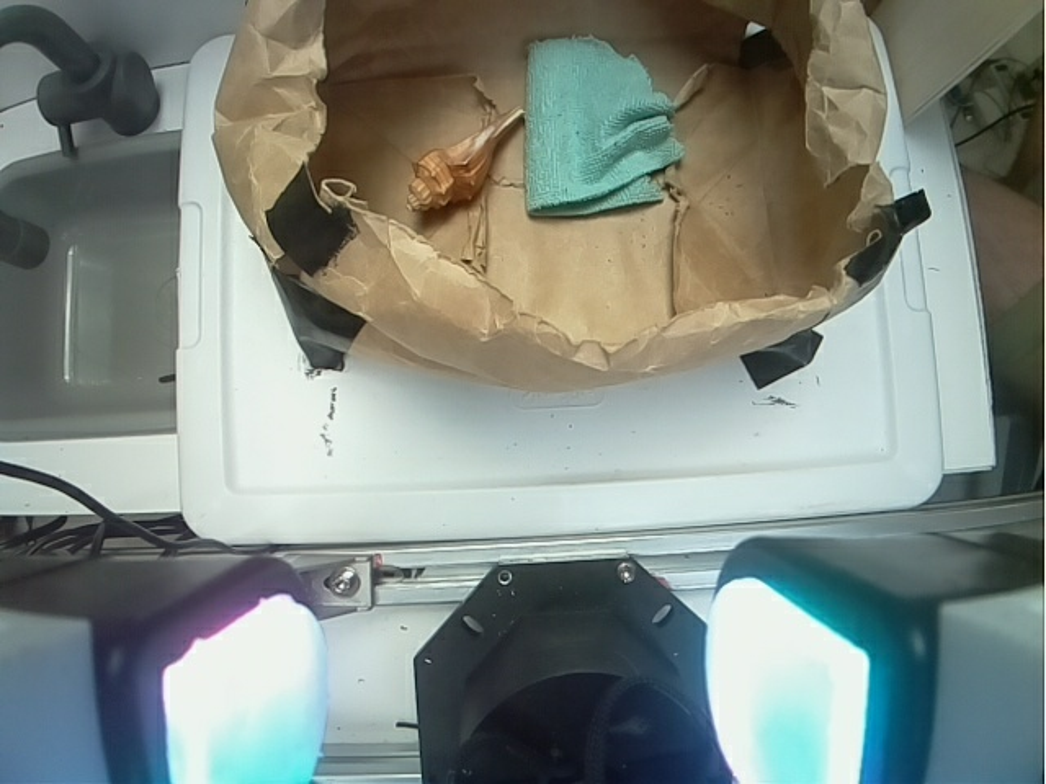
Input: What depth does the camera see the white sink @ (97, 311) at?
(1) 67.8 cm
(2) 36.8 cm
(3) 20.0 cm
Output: 2
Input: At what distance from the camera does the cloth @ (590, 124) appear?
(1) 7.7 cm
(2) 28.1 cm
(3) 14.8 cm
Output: 2
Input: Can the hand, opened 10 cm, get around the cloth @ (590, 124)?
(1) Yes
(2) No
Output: 1
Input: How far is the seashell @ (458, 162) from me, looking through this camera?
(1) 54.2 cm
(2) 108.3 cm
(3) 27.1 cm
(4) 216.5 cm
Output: 3
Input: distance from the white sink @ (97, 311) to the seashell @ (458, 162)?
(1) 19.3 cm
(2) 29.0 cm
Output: 2
